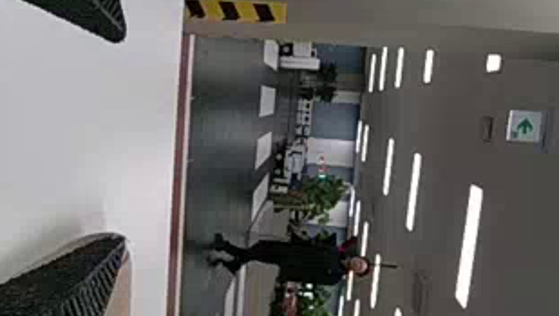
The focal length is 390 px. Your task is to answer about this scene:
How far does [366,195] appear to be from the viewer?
9.068m

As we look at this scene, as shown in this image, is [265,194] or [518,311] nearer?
[518,311]

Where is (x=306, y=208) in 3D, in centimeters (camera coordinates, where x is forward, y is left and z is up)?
(892.9, -60.9, -113.5)

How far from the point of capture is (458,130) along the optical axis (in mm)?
4686

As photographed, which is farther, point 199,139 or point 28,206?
point 199,139

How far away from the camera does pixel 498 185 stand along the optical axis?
3589mm

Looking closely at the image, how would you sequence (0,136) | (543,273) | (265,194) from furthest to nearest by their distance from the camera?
(265,194) > (543,273) > (0,136)

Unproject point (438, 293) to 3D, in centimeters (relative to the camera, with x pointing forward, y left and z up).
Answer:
(491.8, -197.0, -167.9)

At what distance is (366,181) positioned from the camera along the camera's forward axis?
903.9 cm

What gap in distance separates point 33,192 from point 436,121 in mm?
5822

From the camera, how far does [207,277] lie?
4.234 m

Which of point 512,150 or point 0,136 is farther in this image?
point 512,150

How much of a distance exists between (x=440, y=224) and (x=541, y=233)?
87.26 inches

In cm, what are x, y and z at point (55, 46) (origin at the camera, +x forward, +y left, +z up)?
(32.0, 18.7, 9.3)

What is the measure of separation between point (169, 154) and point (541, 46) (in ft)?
7.705

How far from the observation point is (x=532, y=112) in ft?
9.231

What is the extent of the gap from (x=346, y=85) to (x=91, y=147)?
10010 mm

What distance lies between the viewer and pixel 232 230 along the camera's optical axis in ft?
17.520

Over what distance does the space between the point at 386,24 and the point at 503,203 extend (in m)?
2.336

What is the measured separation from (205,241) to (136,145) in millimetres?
3717

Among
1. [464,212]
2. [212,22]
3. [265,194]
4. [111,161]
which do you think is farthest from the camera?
[265,194]

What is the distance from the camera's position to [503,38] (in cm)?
207.2

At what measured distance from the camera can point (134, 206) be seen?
1.635 feet
